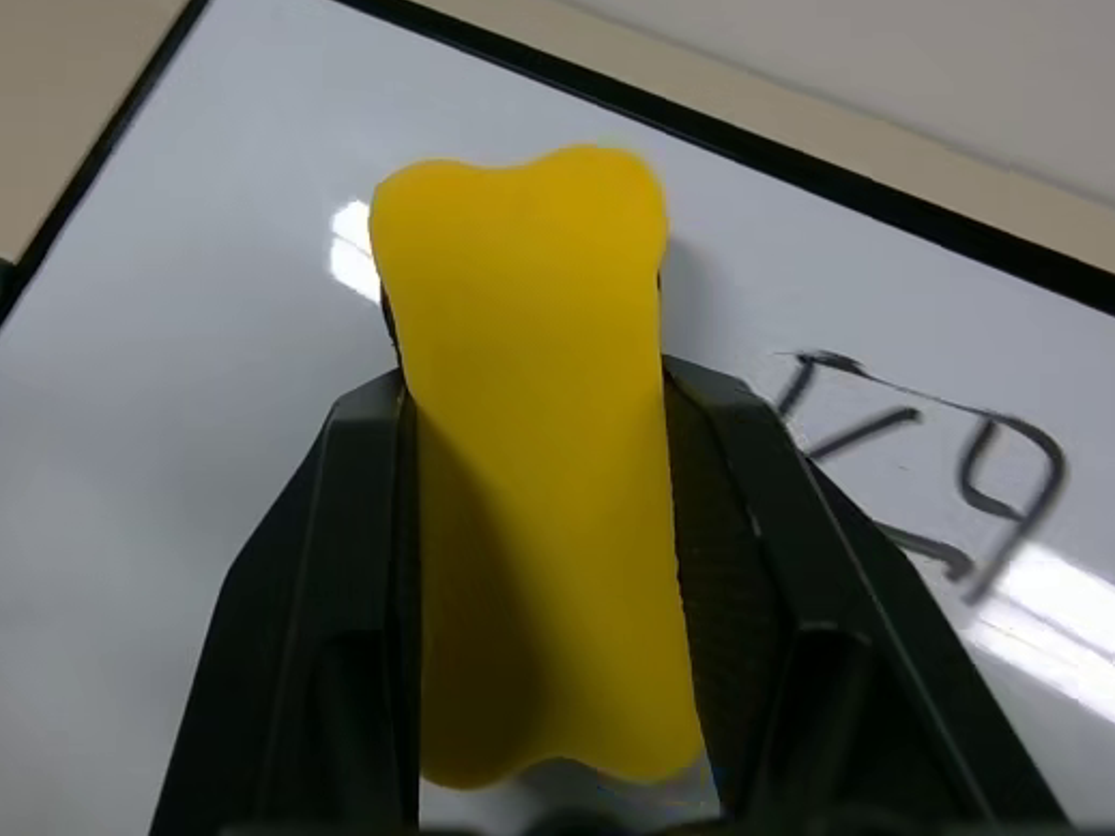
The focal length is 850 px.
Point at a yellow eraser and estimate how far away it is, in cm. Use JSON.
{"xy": [527, 280], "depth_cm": 9.5}
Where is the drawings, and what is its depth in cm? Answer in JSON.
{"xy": [969, 469], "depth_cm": 10.4}
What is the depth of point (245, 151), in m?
0.142
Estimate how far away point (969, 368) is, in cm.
10.6
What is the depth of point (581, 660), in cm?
8.8
